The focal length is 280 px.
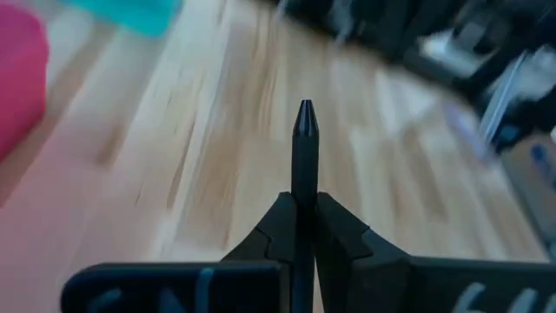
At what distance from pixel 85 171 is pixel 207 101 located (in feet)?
0.396

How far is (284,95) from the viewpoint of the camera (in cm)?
32.5

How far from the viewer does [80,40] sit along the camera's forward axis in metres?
0.244

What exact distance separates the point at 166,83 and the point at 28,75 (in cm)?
11.1

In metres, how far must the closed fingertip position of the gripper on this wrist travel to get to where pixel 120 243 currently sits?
0.133

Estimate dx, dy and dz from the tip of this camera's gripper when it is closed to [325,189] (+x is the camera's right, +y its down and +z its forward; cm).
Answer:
(3.4, 1.0, 16.6)

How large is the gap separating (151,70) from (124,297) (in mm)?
267

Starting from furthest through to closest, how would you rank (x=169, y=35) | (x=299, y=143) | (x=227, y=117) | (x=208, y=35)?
(x=208, y=35) > (x=169, y=35) > (x=227, y=117) > (x=299, y=143)

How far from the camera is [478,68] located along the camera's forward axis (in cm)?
53.6

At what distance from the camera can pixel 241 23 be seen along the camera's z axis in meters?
0.367

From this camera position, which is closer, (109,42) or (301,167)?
(301,167)

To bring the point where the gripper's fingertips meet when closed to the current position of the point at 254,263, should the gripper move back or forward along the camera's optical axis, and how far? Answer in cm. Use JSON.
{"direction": "back", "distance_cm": 7.5}

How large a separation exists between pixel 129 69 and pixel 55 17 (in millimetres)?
77

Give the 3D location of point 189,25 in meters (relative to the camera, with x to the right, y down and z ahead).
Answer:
(-0.103, -0.152, 0.319)

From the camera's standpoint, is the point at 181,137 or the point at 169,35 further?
the point at 169,35

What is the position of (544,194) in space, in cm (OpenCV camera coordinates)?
(45.4, 6.1, 47.8)

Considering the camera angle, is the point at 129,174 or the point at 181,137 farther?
the point at 181,137

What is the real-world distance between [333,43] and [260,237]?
0.439 m

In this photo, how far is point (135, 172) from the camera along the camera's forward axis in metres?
0.204

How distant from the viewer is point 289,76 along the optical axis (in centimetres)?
34.9

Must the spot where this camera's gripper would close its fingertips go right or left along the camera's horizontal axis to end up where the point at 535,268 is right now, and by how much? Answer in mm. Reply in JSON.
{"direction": "right", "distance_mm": 22}

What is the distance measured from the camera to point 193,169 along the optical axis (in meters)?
0.225

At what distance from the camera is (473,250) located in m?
0.324

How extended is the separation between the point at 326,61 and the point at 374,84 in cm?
8.9

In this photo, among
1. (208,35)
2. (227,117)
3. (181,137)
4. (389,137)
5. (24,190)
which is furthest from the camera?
(389,137)

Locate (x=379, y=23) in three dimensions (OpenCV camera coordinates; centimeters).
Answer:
(16.2, -22.1, 45.5)

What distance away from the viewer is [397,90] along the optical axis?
0.457m
